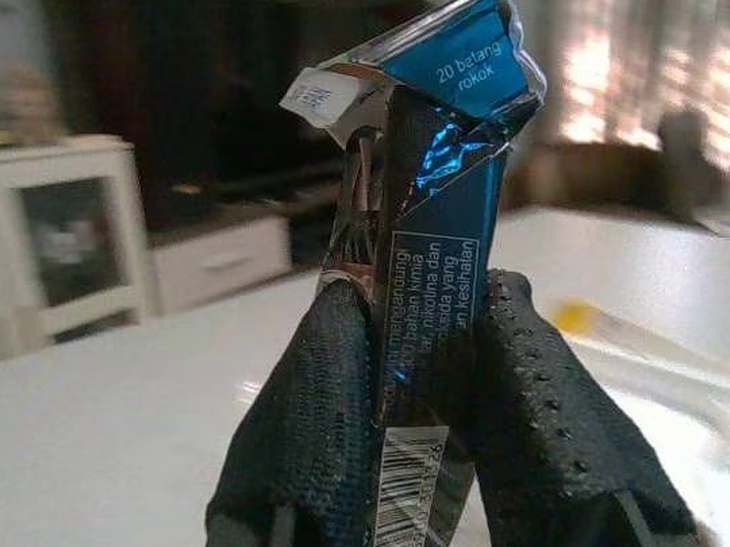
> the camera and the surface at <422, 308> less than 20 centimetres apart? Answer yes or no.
Yes
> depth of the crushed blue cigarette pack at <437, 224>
Roughly 7.7 centimetres.
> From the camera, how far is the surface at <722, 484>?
It's about 32.3 centimetres away.
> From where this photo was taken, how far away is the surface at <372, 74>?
Estimated at 8.4 centimetres.
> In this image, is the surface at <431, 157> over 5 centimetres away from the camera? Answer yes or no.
Yes
